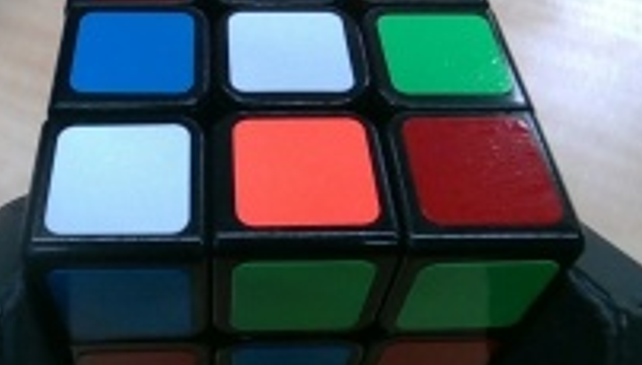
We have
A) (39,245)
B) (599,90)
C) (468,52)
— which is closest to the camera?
(39,245)

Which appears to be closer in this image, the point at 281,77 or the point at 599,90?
the point at 281,77

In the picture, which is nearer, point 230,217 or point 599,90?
point 230,217

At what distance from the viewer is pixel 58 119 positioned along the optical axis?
0.225ft

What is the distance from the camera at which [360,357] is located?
81 mm

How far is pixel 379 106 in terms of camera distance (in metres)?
0.076

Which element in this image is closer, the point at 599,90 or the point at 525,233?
the point at 525,233

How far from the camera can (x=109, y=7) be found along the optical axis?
78 millimetres

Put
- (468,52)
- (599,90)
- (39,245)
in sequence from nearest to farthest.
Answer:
(39,245) → (468,52) → (599,90)

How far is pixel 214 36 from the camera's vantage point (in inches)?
3.08

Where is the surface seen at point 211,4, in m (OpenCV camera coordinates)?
(-0.013, -0.021, 0.081)

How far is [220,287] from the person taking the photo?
0.219 ft

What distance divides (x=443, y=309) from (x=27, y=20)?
151 millimetres

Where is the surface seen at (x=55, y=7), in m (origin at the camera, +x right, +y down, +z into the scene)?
(-0.073, -0.049, 0.183)

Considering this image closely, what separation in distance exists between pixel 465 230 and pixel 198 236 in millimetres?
25

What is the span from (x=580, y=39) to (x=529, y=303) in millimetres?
141

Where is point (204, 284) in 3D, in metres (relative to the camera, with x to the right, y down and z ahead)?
(-0.011, 0.010, 0.066)

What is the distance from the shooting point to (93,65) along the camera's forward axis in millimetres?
72

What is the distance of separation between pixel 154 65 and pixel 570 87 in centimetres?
13.9

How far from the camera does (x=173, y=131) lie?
0.069m

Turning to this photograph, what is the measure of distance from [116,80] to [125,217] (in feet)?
0.057

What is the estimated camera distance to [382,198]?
0.068m
